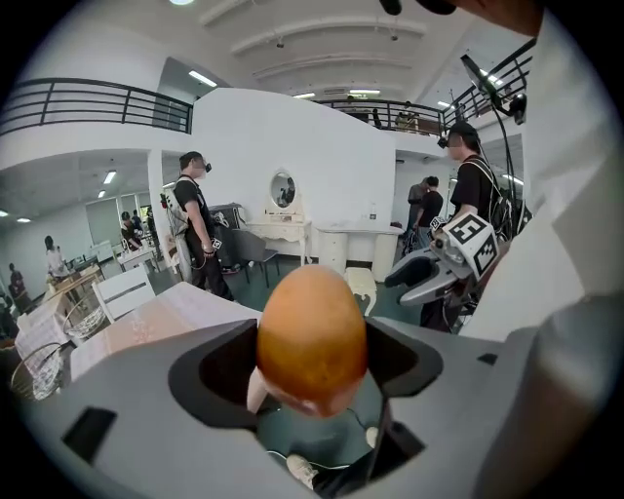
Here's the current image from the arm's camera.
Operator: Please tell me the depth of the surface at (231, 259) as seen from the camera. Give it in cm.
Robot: 207.0 centimetres
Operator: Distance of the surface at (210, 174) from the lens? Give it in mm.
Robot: 2354 millimetres
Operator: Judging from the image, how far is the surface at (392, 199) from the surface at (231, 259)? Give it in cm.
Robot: 258.2 centimetres
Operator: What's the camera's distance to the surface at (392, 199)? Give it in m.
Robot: 1.956 metres
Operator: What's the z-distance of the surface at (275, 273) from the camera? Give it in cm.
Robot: 216.8 centimetres
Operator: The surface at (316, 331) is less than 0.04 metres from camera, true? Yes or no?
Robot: No
